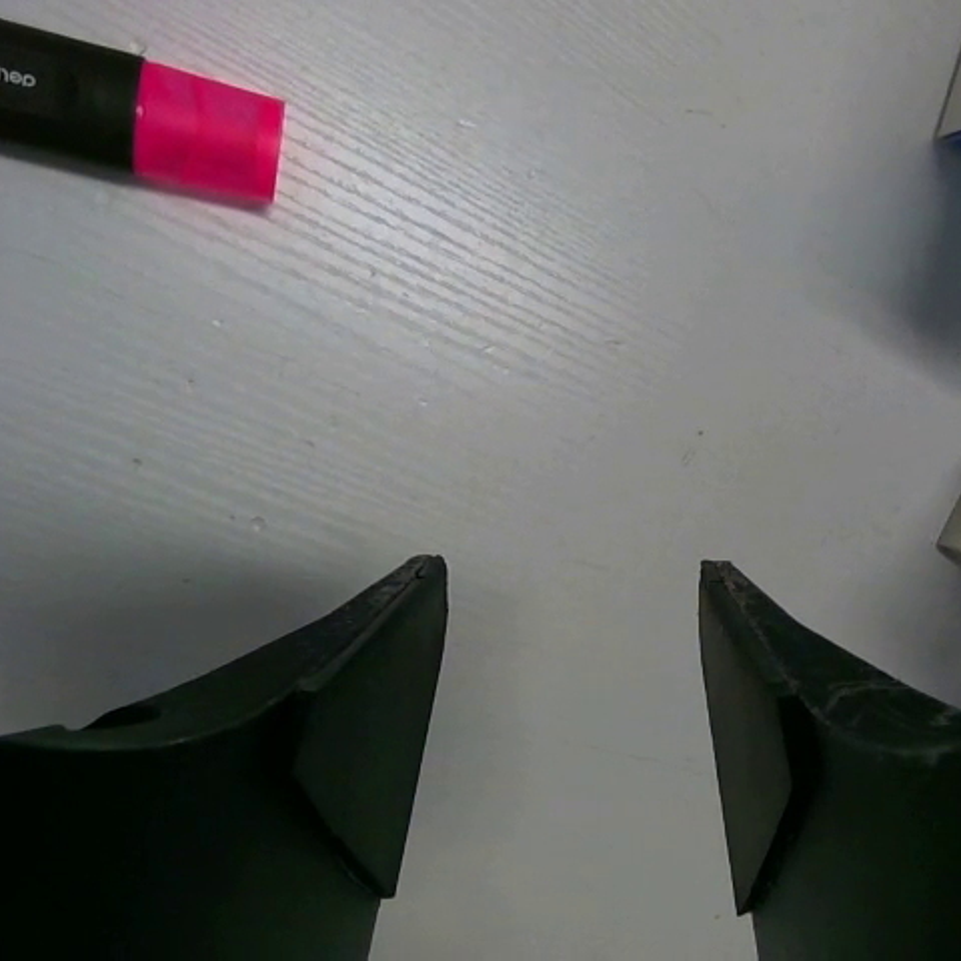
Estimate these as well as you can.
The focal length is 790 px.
Question: Does the direction the gripper faces take it within 4 cm of the pink cap near <209, 135>?
Answer: No.

Question: Tell me whether the jaws would still fall short of the pink cap near <209, 135> once pushed 5 cm along their axis.
Answer: Yes.

